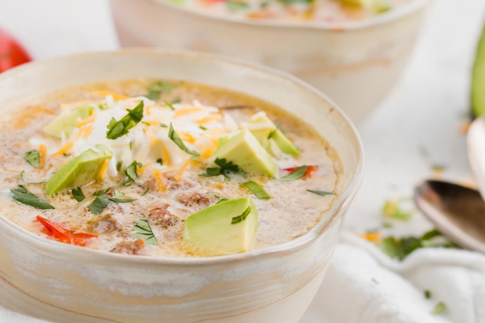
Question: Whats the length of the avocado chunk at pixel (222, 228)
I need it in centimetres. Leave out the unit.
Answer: 2.4

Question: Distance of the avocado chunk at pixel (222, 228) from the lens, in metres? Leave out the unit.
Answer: 0.308

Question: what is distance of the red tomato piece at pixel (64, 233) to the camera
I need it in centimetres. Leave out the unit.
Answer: 30.8

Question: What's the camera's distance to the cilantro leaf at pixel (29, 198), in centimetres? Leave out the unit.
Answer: 32.3

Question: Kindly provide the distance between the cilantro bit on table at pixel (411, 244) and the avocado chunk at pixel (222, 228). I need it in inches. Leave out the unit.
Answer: 6.5

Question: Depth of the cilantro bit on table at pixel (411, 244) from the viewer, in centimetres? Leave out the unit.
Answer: 45.1

